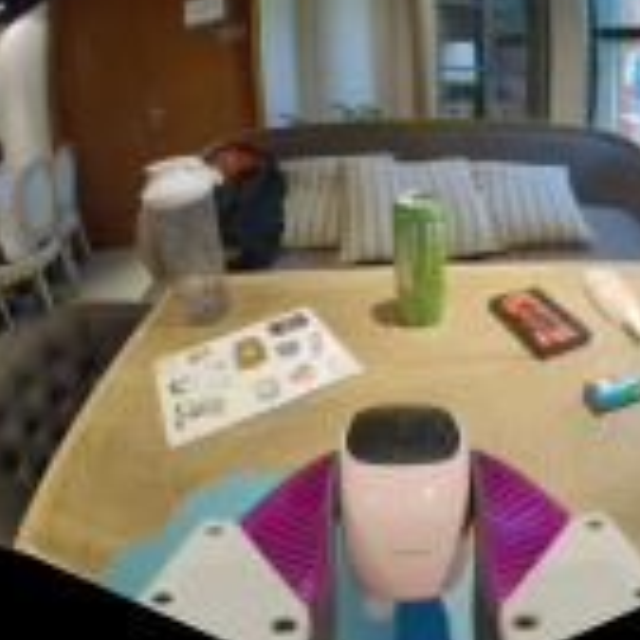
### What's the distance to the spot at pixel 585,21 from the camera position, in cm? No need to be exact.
151cm

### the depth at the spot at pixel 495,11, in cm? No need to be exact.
195cm

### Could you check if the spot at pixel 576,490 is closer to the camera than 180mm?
nope

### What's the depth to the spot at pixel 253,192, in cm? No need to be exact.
138cm

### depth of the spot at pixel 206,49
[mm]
2534mm

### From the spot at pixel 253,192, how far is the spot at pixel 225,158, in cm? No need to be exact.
29cm

